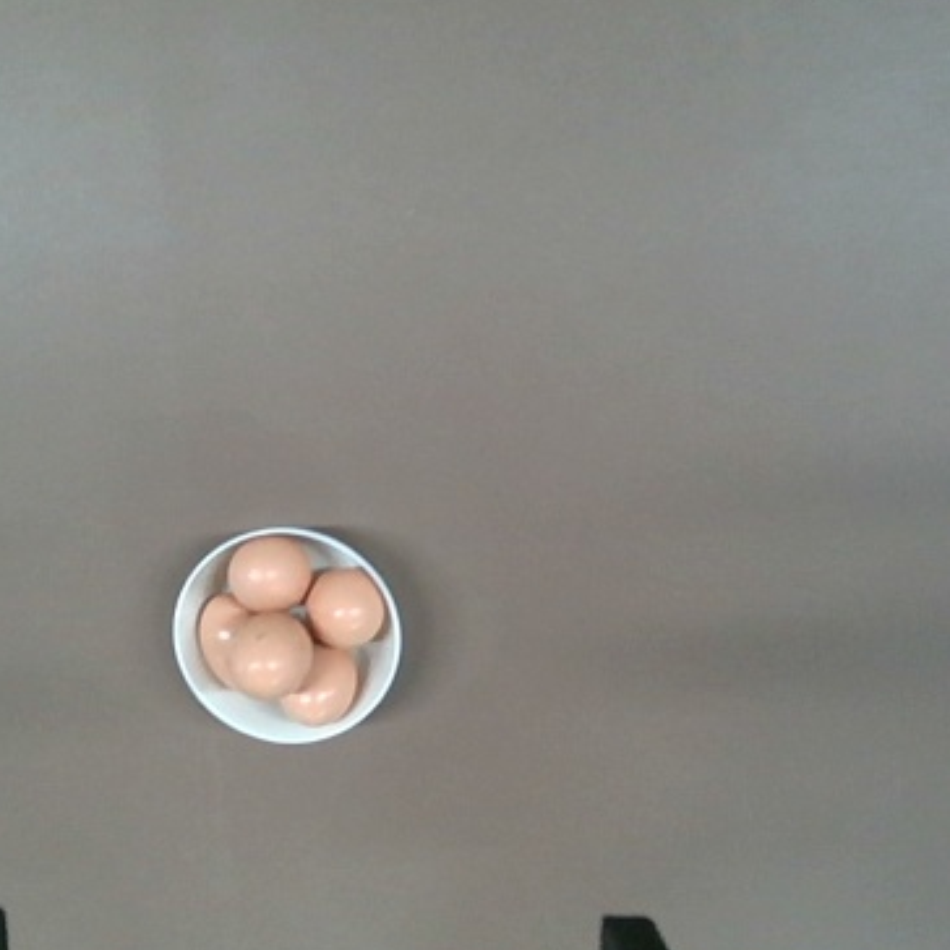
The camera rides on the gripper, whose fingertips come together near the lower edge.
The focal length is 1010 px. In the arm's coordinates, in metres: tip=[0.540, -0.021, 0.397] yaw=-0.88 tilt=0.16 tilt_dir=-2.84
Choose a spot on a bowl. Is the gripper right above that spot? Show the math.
Bowl: at (254, 716)
Where the gripper would land: (396, 488)
Gap right in the image ≈ -0.075 m
Gap up in the image ≈ -0.118 m
Image right, in the arm's axes = (cos(yaw), sin(yaw)) = (cos(-0.88), sin(-0.88)) = (0.637, -0.771)
Image up, in the arm's axes = (-sin(yaw), cos(yaw)) = (0.771, 0.637)
Move = gap right × image right + gap up × image up = -0.075 × (0.637, -0.771) + (-0.118) × (0.771, 0.637) = (-0.139, -0.017) m
Goal = tip + move = (0.540, -0.021) + (-0.139, -0.017) = (0.401, -0.038) m
Length of the move = √((-0.139)² + (-0.017)²) = 0.140 m
Lined up (within 0.02 m)? 0.140 ≥ 0.02, so no
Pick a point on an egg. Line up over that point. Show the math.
Egg: at (348, 604)
Where the gripper would land: (396, 488)
Gap right in the image ≈ -0.023 m
Gap up in the image ≈ -0.051 m
Image right, in the arm's axes = (cos(yaw), sin(yaw)) = (cos(-0.88), sin(-0.88)) = (0.637, -0.771)
Image up, in the arm's axes = (-sin(yaw), cos(yaw)) = (0.771, 0.637)
Move = gap right × image right + gap up × image up = -0.023 × (0.637, -0.771) + (-0.051) × (0.771, 0.637) = (-0.054, -0.015) m
Goal = tip + move = (0.540, -0.021) + (-0.054, -0.015) = (0.486, -0.036) m
Length of the move = √((-0.054)² + (-0.015)²) = 0.056 m
Lined up before the move (within 0.02 m)? 0.056 ≥ 0.02, so no
